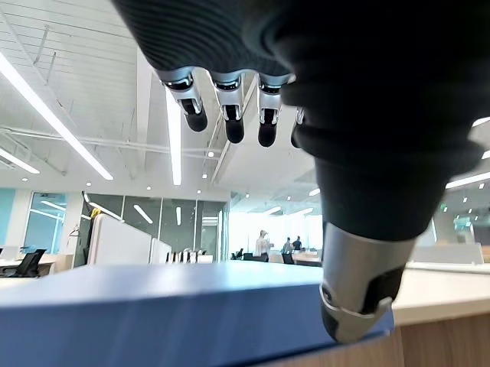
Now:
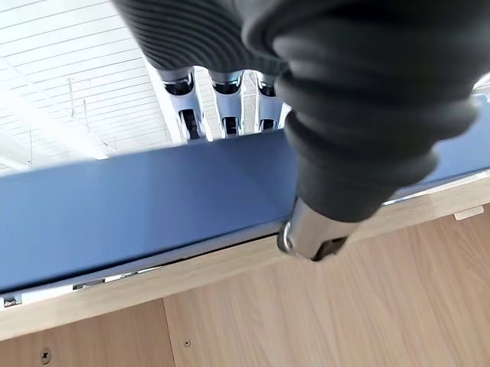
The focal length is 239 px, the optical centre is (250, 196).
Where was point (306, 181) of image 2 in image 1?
on the gripper
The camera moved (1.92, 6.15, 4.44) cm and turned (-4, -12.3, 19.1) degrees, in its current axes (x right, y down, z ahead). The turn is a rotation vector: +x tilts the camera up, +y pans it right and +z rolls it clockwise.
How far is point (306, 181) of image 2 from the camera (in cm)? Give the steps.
Same point in image 1: it moves with the camera, so can't triangulate
Depth: about 8.0 cm
